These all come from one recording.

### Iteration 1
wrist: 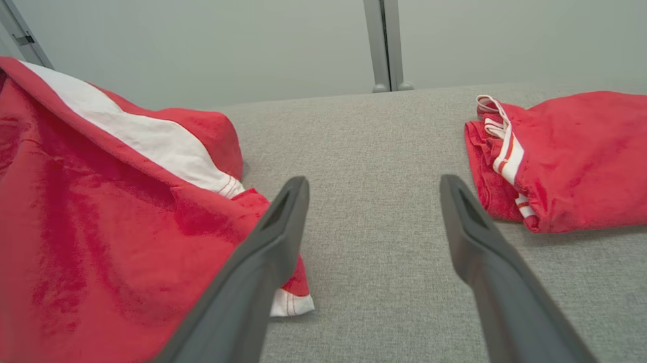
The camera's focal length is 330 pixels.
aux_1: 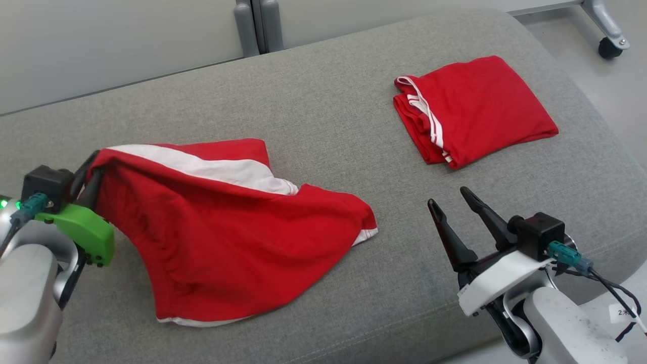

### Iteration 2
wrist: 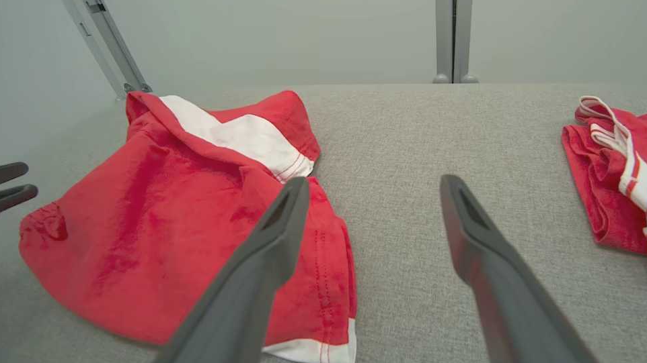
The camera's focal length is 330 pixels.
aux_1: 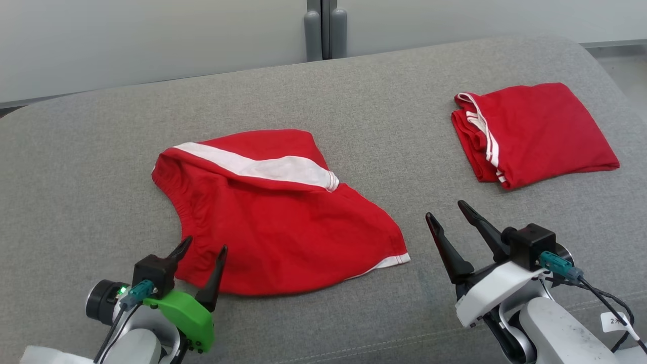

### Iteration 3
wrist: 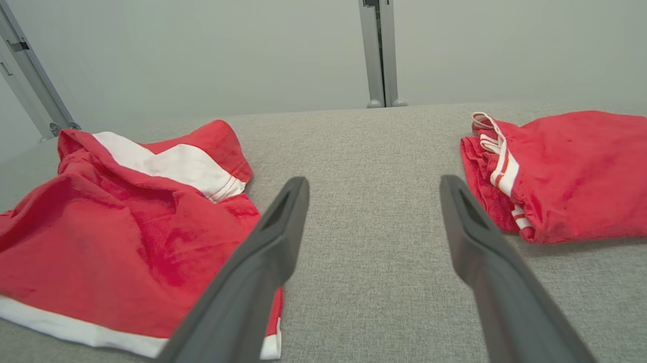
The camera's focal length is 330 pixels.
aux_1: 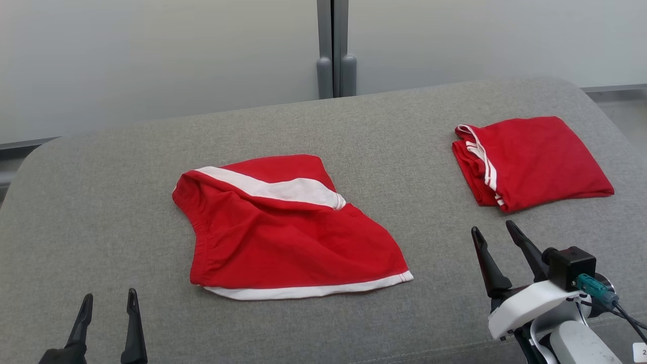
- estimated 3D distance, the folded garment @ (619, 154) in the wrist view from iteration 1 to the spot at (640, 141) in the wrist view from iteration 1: 1.2 in.
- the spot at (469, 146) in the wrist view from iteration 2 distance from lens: 11.8 in.
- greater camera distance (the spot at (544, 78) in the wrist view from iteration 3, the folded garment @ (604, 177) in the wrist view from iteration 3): The spot at (544, 78) in the wrist view from iteration 3.
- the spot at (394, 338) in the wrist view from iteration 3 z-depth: 8.3 in.
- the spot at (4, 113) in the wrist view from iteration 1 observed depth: 11.1 in.
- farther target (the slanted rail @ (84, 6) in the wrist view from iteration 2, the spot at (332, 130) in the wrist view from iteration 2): The slanted rail @ (84, 6) in the wrist view from iteration 2.
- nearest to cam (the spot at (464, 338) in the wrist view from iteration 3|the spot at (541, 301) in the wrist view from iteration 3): The spot at (541, 301) in the wrist view from iteration 3.
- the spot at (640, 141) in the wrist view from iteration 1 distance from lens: 9.3 in.
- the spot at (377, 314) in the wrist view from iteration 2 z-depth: 8.1 in.
